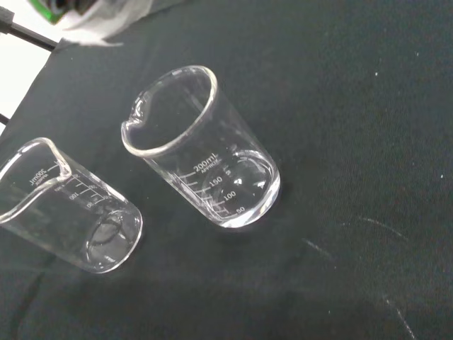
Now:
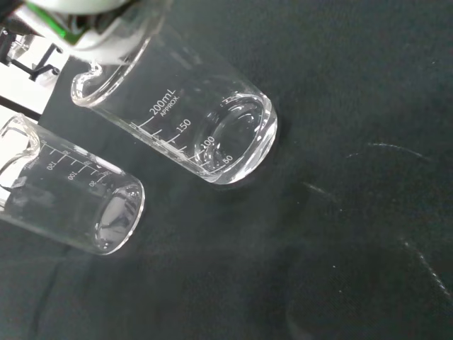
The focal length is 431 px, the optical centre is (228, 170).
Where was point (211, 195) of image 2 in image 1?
[213, 235]
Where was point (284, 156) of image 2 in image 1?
[285, 212]
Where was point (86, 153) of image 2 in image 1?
[99, 180]
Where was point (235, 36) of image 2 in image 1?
[239, 95]
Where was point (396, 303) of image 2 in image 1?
out of view
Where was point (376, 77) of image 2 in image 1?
[367, 164]
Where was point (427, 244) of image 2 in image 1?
[403, 304]
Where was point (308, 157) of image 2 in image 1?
[307, 218]
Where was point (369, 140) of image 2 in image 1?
[359, 214]
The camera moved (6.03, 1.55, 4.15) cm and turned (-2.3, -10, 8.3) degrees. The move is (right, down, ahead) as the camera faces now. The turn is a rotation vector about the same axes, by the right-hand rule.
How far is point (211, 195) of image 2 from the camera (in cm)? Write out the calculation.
Same point in image 1: (213, 235)
Lens distortion: small
Corrected for the turn = (213, 235) rotated by (2.3, 10, -8.3) degrees = (297, 214)
Shift in x = 297 - 211 = 86 px
Pixels from centre = 297 - 228 = 69 px
Depth = (focal length * move right - pixels from centre * move ahead) / shift = (431 * 6.03 - 69 * 4.15) / 86 = (2598.93 - 286.35) / 86 = 2312.58 / 86 = 26.9 cm
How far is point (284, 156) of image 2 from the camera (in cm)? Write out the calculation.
Same point in image 1: (285, 212)
Lens distortion: small
Corrected for the turn = (285, 212) rotated by (2.3, 10, -8.3) degrees = (368, 181)
Shift in x = 368 - 284 = 84 px
Pixels from centre = 368 - 228 = 140 px
Depth = (focal length * move right - pixels from centre * move ahead) / shift = (431 * 6.03 - 140 * 4.15) / 84 = (2598.93 - 581) / 84 = 2017.93 / 84 = 24.0 cm
